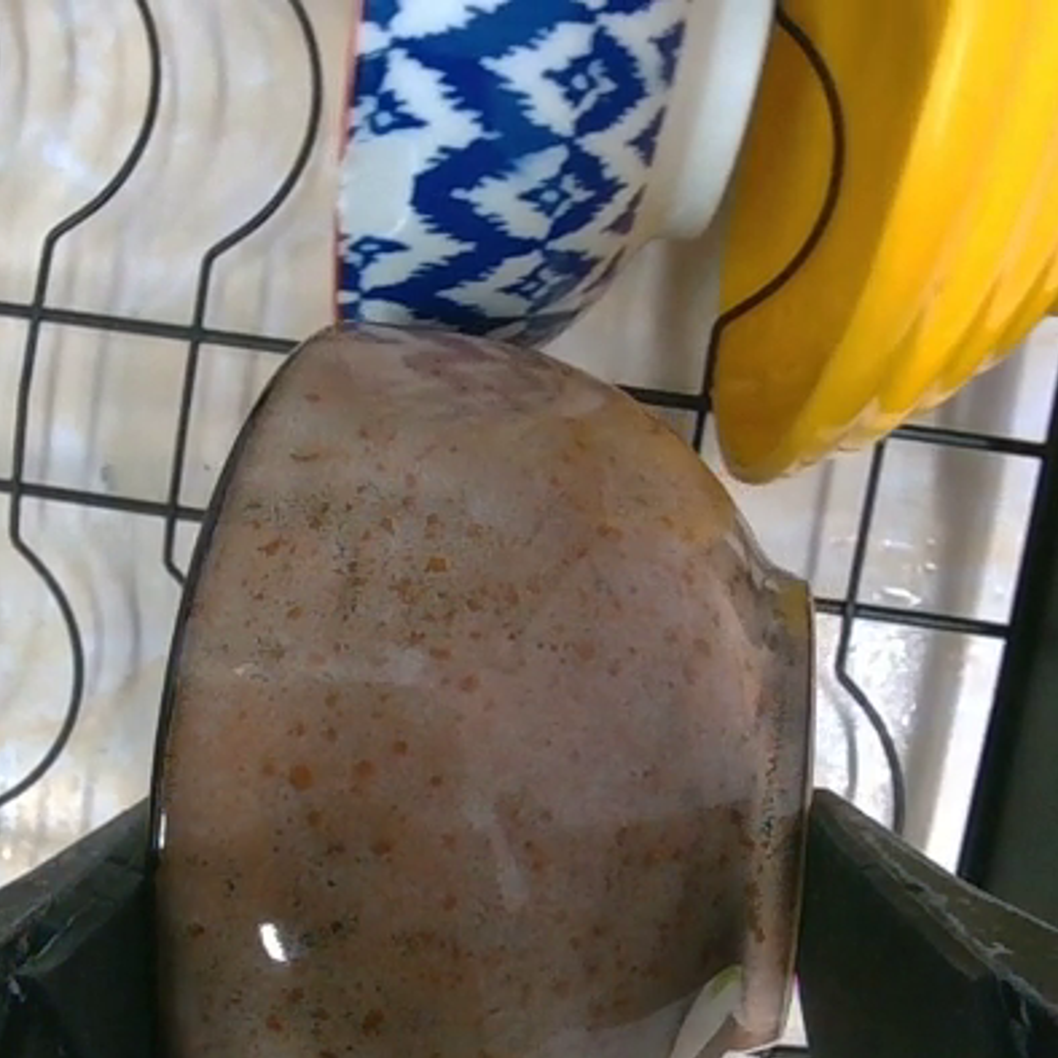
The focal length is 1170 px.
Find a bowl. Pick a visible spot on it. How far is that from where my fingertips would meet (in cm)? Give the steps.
Where the fingertips would meet: at (495, 812), depth ≈ 14.9 cm
Bowl: at (482, 777), depth ≈ 11.5 cm
Ahead = object depth - fingertip depth = 11.5 - 14.9 = -3.4 cm
Right of the fingertips ≈ 0.0 cm
Down from the fingertips ≈ -0.8 cm
Total distance = √(ahead² + right² + down²) = √((-3.4)² + 0.0² + (-0.8)²) = 3.5 cm
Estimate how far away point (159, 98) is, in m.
0.264
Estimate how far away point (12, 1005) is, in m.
0.087
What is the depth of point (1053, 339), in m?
0.245
